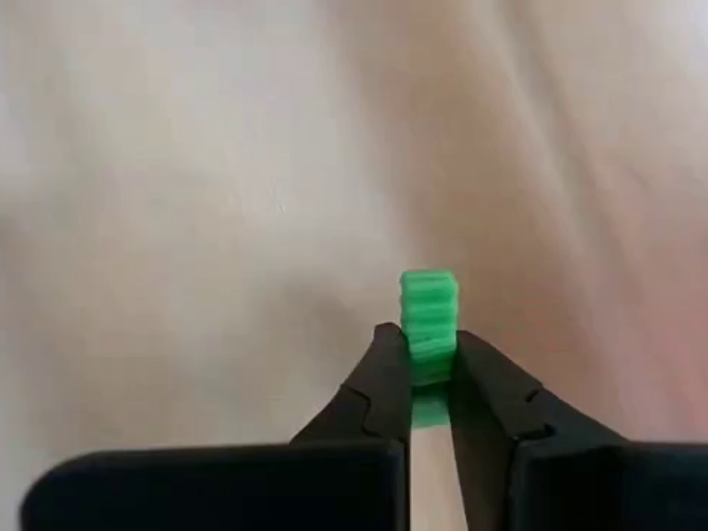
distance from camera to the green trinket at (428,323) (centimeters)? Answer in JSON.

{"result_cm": 9.5}

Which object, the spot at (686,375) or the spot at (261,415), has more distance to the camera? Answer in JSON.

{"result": "spot at (261,415)"}

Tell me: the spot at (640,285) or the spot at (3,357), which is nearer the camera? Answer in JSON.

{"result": "spot at (640,285)"}

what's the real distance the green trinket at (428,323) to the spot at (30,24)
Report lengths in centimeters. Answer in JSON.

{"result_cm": 13.9}

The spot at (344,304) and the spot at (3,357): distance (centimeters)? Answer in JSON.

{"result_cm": 10.5}

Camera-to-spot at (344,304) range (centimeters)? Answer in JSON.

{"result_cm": 12.9}

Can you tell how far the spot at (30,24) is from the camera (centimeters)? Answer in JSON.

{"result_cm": 14.0}

